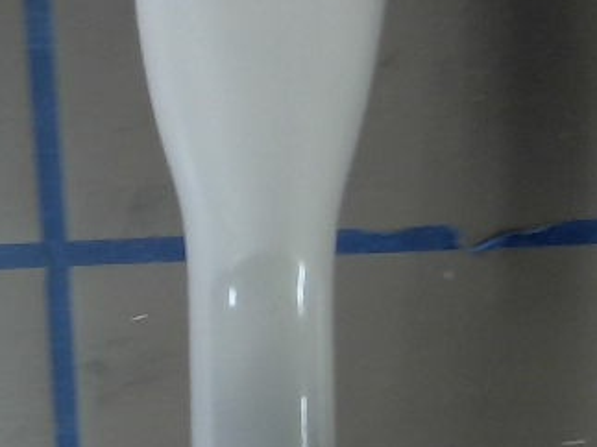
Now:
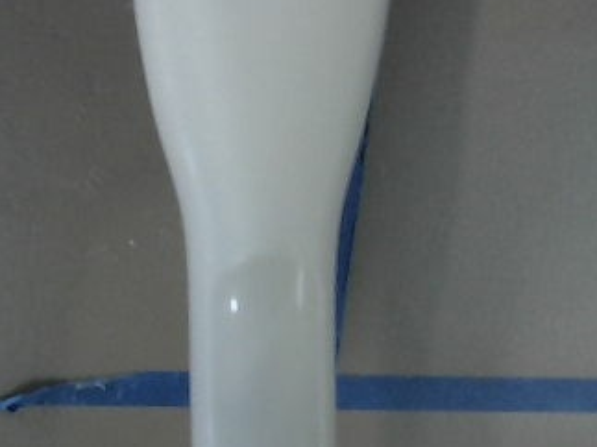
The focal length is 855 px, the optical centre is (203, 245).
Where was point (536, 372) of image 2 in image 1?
out of view
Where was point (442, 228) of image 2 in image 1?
out of view
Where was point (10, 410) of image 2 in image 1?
[485, 251]
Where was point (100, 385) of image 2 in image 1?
[539, 231]
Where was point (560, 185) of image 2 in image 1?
out of view
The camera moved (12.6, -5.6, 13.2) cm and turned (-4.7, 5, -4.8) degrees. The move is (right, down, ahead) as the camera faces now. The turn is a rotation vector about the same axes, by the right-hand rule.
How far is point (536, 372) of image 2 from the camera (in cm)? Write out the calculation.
In image 1: out of view, so can't triangulate
Depth ≈ 21.4 cm
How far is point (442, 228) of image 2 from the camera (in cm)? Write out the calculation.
In image 1: out of view, so can't triangulate
Depth ≈ 19.7 cm
